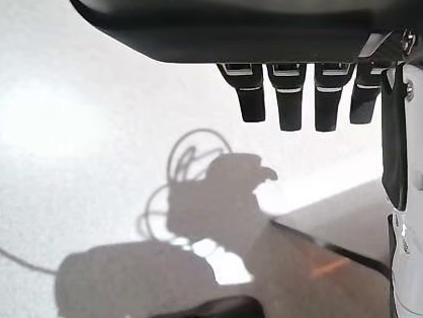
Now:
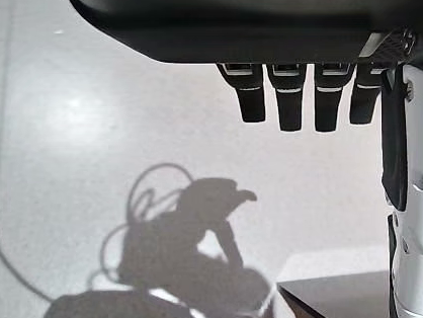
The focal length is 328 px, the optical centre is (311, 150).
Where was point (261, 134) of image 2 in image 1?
[216, 77]
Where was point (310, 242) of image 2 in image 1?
[298, 172]
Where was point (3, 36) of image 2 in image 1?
out of view
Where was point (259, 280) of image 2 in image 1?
[257, 221]
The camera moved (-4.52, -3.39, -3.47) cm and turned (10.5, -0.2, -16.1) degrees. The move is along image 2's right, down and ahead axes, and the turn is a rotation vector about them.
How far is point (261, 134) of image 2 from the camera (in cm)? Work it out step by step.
Match in image 1: (216, 77)
Lens distortion: small
Without the rotation = (216, 77) rotated by (-10.5, 0.2, 16.1) degrees = (235, 115)
Disparity in x = 235 - 261 = -26 px
Pixels from centre = 235 - 311 = -76 px
Depth = (focal length * move right - pixels from centre * move ahead) / disparity = (328 * (-4.52) - (-76) * (-3.47)) / (-26) = (-1482.56 - 263.72) / (-26) = -1746.28 / (-26) = 67.2 cm
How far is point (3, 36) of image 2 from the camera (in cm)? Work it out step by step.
Match in image 1: out of view, so can't triangulate
Depth: about 58.3 cm
